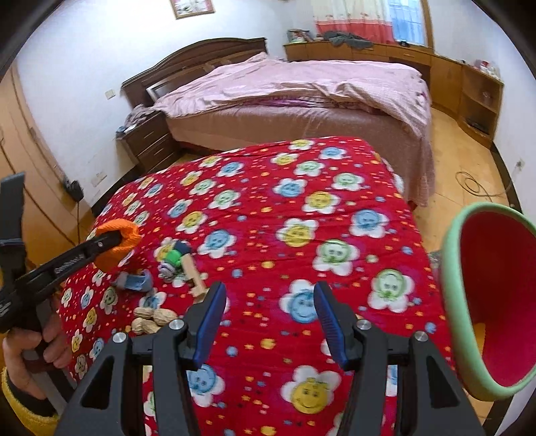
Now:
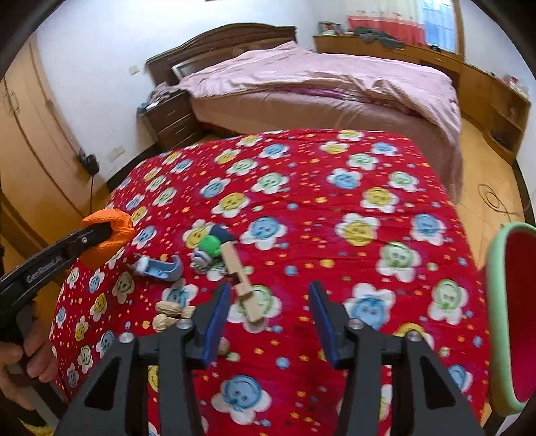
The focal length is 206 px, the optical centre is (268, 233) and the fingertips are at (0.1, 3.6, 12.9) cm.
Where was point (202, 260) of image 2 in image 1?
[167, 270]
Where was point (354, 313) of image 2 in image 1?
[291, 306]
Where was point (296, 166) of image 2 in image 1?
[248, 181]
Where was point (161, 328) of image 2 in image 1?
[138, 329]
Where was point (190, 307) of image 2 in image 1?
[160, 309]
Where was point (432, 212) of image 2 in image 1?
[375, 207]
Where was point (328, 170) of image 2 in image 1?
[276, 181]
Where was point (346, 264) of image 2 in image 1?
[285, 264]
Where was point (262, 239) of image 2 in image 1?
[215, 249]
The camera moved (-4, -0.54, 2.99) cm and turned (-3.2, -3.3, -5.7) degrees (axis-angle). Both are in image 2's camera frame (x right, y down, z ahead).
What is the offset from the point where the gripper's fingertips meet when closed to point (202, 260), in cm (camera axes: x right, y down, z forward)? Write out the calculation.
In image 1: (167, 270)
Lens distortion: too large to triangulate
Estimated depth ~ 17.5 cm
Right of the camera ~ -5.9 cm
Down from the camera ~ 2.4 cm
From the fingertips = (right, down, depth) - fingertips = (-5.9, 2.4, 17.5) - (0.1, 3.6, 12.9) = (-6.0, -1.2, 4.6) cm
Would the fingertips close on that exact spot? no
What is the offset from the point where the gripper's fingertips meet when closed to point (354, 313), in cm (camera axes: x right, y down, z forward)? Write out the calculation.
In image 1: (291, 306)
Lens distortion: too large to triangulate
Estimated depth ~ 13.3 cm
Right of the camera ~ 6.3 cm
Down from the camera ~ 5.8 cm
From the fingertips = (right, down, depth) - fingertips = (6.3, 5.8, 13.3) - (0.1, 3.6, 12.9) = (6.2, 2.2, 0.4) cm
Would the fingertips close on that exact spot? no
